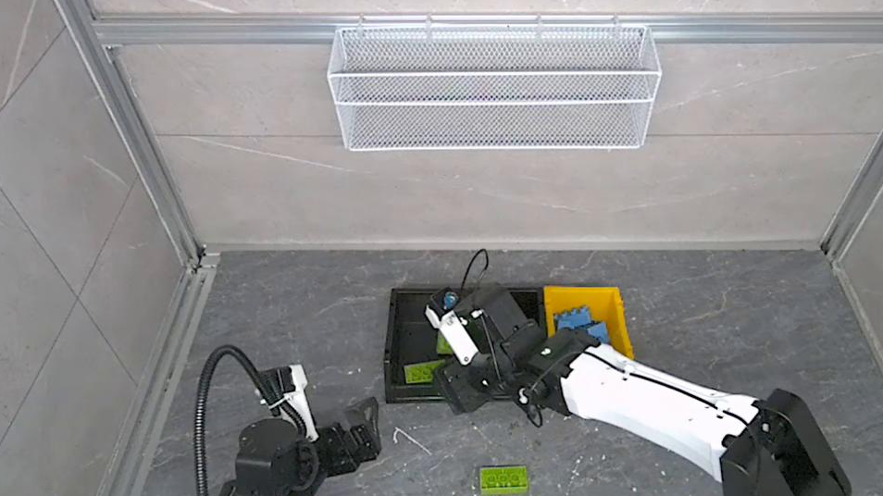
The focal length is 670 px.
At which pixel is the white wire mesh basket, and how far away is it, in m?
(404, 103), 1.013 m
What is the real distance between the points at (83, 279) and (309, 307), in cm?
33.5
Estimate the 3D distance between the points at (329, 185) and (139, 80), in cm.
31.8
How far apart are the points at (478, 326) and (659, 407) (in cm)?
22.3
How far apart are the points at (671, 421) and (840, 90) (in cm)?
73.8
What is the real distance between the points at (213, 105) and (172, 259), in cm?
32.5
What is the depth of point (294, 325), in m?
1.122
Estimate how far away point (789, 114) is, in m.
1.061
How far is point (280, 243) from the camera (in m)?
1.261
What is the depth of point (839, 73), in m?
1.011
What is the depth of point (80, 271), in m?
0.949
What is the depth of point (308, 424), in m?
0.764
